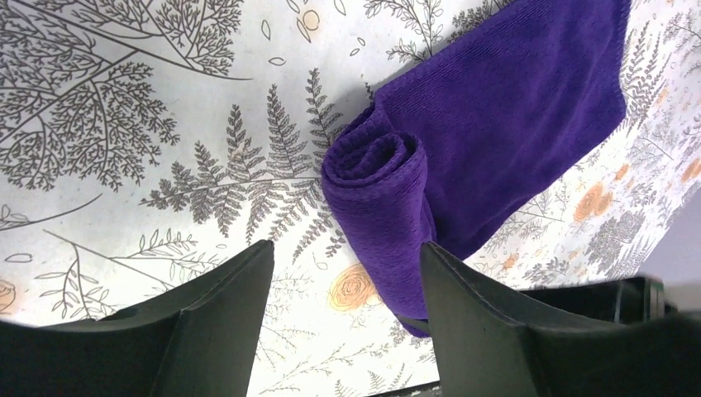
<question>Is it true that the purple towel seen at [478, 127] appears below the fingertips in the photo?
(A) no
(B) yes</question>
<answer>(A)</answer>
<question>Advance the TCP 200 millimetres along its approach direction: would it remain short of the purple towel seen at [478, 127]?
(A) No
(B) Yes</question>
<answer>(A)</answer>
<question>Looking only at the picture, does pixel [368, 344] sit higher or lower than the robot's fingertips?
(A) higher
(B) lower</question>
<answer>(B)</answer>
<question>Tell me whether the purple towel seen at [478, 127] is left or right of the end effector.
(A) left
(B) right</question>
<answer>(B)</answer>
